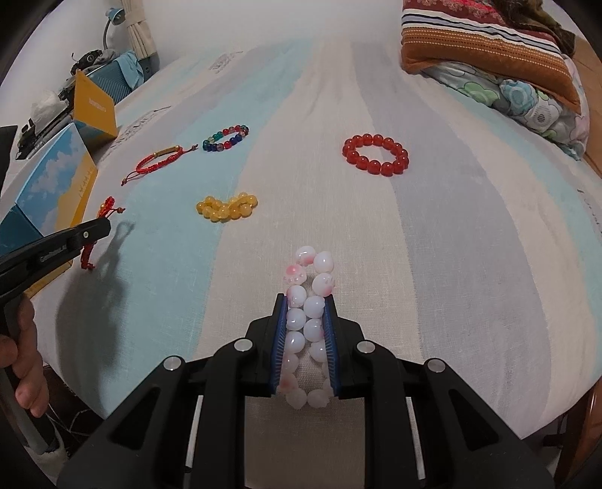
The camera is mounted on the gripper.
<question>Distance from camera: which is greater, the spot at pixel (x=318, y=63) or the spot at pixel (x=234, y=286)? Answer in JSON.</question>
<answer>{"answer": "spot at pixel (x=318, y=63)"}</answer>
<question>what is distance of the spot at pixel (x=369, y=209) to the camera
(in inches) Answer in JSON.</question>
<answer>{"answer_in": 8}</answer>
<question>Let me know the depth of the spot at pixel (x=161, y=260). (in inches) Answer in JSON.</question>
<answer>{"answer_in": 7}</answer>
<question>For the log: distance between the spot at pixel (x=161, y=260) and the spot at pixel (x=234, y=286) in inches? Answer in JSON.</question>
<answer>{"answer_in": 3}</answer>
<question>Measure how far the spot at pixel (x=318, y=63) and the spot at pixel (x=288, y=189) are from each other. (in inches) Answer in JSON.</question>
<answer>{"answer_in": 26}</answer>
<question>Depth to the spot at pixel (x=401, y=396), please. (in inches) Answer in JSON.</question>
<answer>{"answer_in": 2}</answer>
